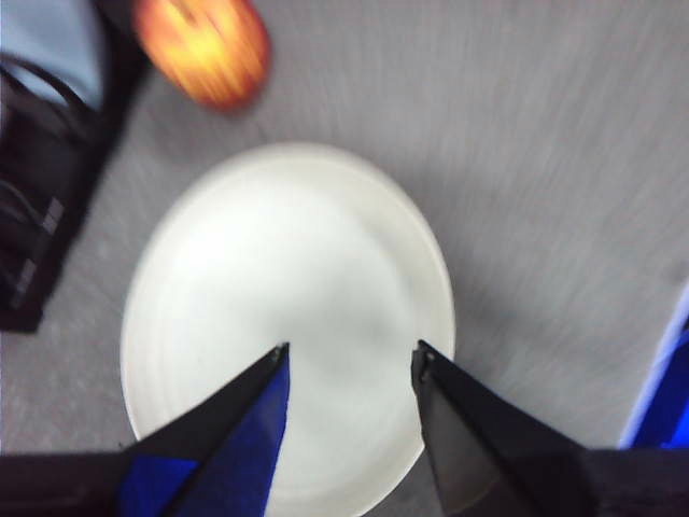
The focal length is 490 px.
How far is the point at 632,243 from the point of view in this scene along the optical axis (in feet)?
0.751

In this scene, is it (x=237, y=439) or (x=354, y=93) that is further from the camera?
(x=354, y=93)

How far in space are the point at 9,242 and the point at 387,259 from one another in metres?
0.276

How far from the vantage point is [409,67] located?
0.287m

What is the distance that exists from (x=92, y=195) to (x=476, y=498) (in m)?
0.369

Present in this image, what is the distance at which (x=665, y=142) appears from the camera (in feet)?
0.755

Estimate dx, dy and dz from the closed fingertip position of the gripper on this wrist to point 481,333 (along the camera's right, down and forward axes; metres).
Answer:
(0.065, 0.008, 0.125)

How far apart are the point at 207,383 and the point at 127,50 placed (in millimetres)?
244

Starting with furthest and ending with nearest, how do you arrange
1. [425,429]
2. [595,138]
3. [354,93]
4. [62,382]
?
[62,382] → [354,93] → [595,138] → [425,429]

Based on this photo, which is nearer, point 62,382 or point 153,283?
point 153,283

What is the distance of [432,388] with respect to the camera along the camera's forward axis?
110 mm

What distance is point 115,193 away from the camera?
0.366m

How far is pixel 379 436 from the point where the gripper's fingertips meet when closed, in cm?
14.4

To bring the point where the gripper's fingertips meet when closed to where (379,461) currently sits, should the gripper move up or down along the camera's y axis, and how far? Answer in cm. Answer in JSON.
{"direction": "down", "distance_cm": 7.3}

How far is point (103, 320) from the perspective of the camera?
13.68 inches

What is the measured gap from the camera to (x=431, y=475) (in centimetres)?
24.7

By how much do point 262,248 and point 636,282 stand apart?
0.202 metres

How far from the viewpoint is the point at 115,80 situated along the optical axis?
0.356 metres

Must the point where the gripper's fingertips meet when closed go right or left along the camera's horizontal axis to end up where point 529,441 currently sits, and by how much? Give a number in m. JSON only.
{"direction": "right", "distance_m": 0.028}

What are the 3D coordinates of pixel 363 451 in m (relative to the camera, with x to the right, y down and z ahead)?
(0.006, 0.100, 0.254)

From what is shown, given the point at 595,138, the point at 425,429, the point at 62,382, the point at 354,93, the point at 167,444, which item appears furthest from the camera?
the point at 62,382

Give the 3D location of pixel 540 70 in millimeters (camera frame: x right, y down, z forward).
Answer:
(99, -99, 257)

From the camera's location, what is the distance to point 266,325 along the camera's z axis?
0.955 feet

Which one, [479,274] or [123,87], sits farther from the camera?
[123,87]

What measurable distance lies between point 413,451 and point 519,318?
0.272 ft

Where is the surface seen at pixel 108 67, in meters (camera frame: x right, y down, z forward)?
(-0.168, -0.132, 0.338)

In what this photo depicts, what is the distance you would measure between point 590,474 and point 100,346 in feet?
1.165
